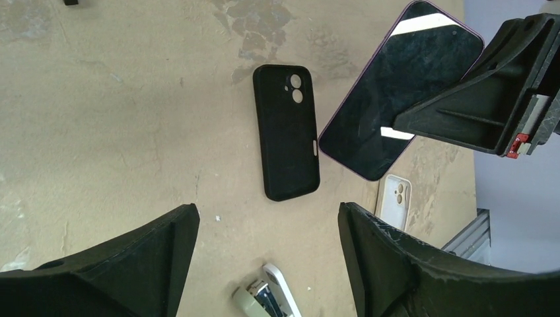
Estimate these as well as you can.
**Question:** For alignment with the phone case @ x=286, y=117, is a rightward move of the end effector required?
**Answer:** yes

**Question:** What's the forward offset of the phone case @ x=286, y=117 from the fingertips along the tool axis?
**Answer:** 17.8 cm

